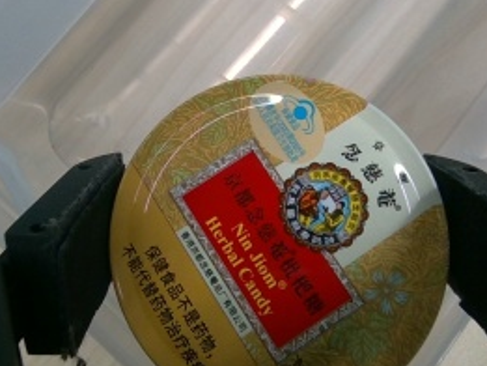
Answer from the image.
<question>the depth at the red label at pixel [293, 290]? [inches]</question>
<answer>Depth: 3.0 in.</answer>
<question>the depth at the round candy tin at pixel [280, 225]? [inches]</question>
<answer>Depth: 3.1 in.</answer>
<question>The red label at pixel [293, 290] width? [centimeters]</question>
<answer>roughly 1.4 cm</answer>
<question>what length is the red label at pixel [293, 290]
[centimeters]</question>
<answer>It's about 3.4 cm long.</answer>
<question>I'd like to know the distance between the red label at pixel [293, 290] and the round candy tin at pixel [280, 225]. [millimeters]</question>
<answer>Looks like 13 mm.</answer>
